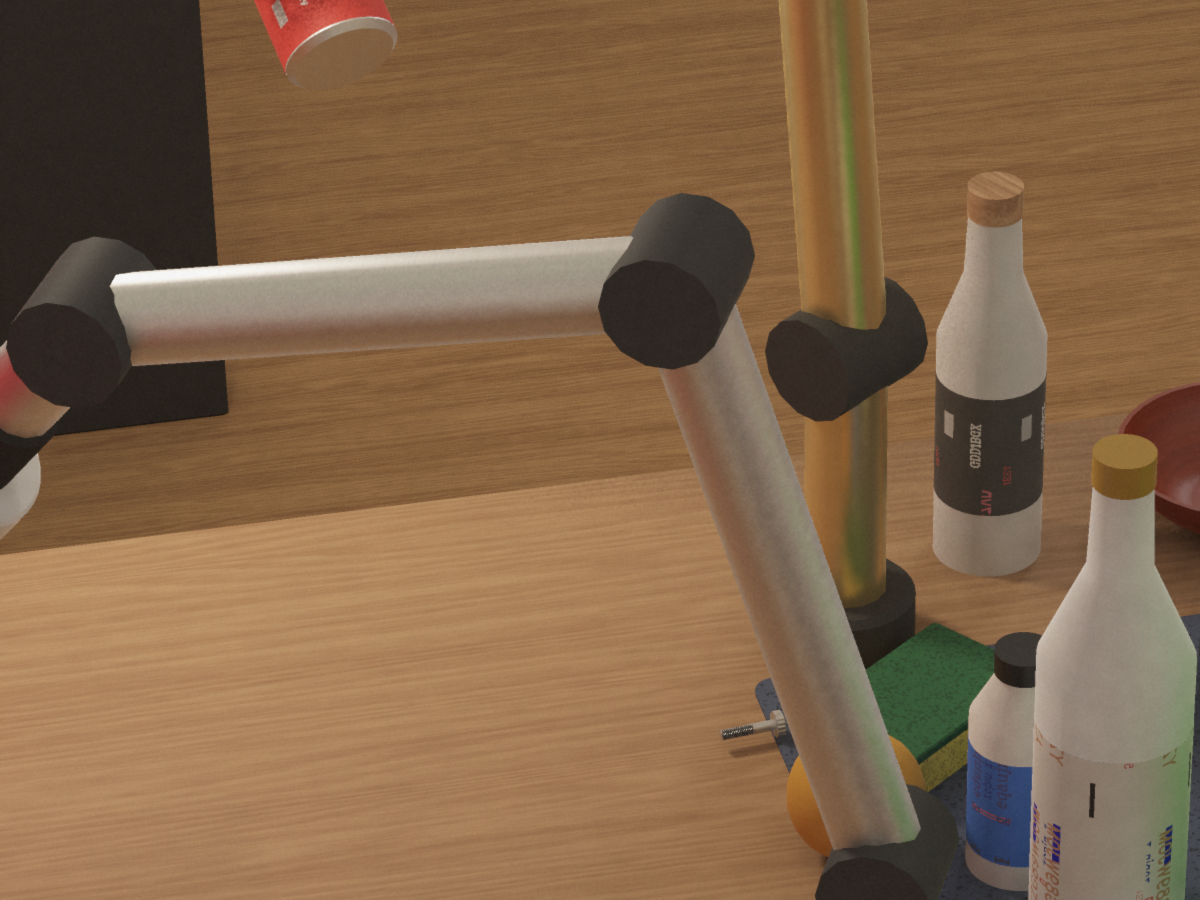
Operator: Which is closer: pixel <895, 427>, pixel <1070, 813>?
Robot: Pixel <1070, 813>
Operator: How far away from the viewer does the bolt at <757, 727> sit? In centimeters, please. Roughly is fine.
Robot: About 267 centimetres
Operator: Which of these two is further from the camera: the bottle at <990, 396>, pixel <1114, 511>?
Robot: The bottle at <990, 396>
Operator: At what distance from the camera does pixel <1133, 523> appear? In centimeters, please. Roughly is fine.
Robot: About 236 centimetres
